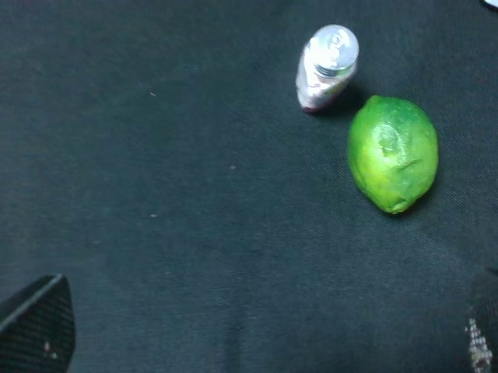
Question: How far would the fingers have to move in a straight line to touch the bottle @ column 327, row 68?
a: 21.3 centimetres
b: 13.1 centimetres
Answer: a: 21.3 centimetres

